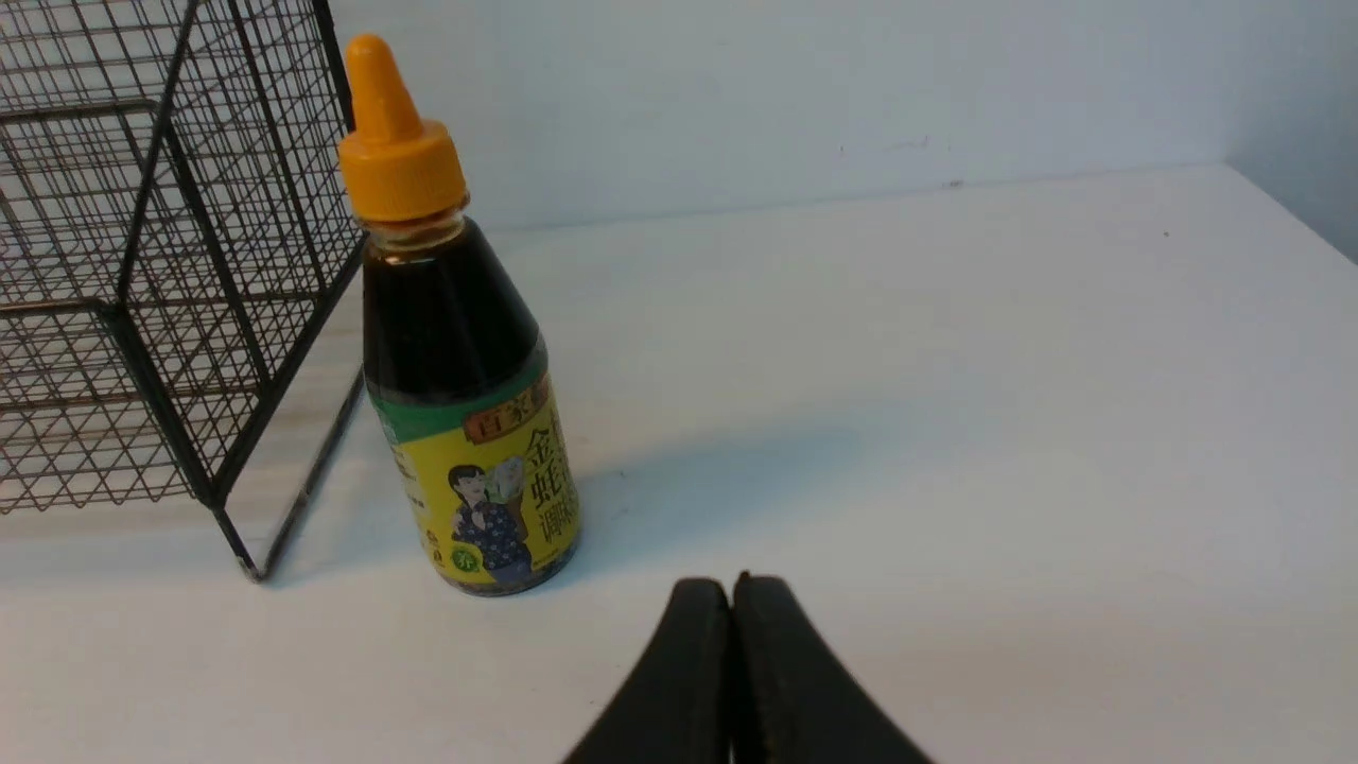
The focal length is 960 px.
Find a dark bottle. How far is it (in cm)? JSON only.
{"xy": [462, 361], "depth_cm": 27.5}
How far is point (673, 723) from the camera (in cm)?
8.2
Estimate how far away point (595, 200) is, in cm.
59.1
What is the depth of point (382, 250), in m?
0.263
